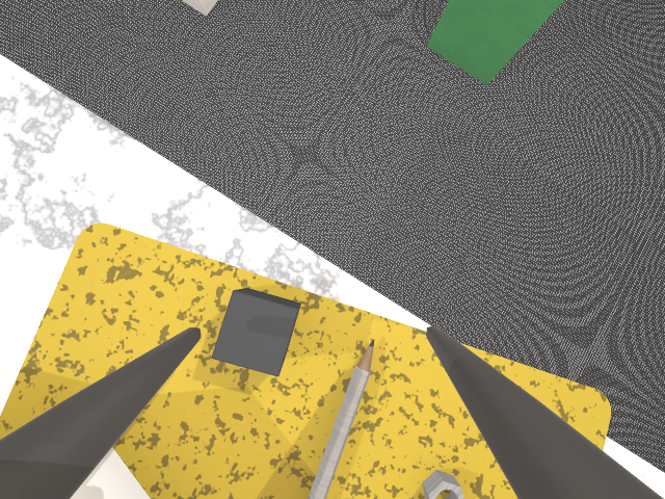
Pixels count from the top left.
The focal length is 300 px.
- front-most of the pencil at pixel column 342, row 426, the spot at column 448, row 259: pencil at pixel column 342, row 426
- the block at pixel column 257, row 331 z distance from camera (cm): 14.6
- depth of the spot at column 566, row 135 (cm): 113.2
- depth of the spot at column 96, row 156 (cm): 18.2
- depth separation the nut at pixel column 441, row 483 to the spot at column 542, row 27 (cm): 99.7
